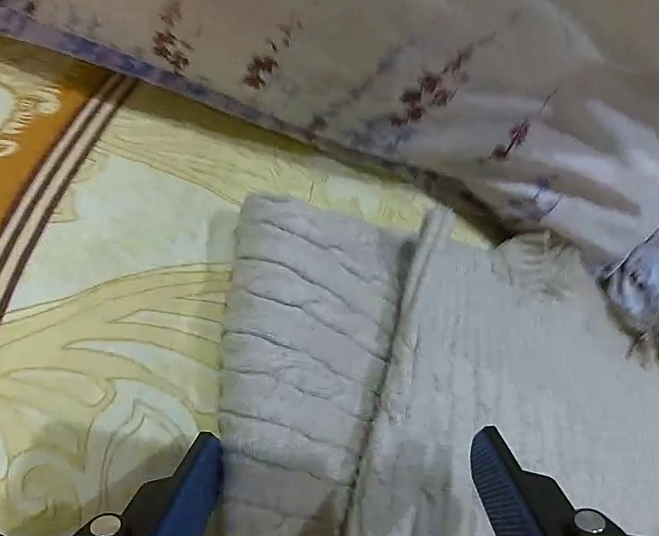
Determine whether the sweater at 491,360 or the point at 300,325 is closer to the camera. The point at 300,325.
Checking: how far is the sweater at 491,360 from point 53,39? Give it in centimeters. 24 centimetres.
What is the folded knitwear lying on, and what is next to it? The folded knitwear is lying on the yellow patterned covering, next to the floral fabric.
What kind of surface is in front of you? A yellow patterned floor covering
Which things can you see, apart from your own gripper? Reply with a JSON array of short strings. ["folded pale ribbed garment", "flower-print fabric", "yellow patterned floor covering"]
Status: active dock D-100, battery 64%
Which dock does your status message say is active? D-100
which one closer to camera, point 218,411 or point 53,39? Point 218,411.
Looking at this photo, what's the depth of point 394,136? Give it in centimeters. 19 centimetres.
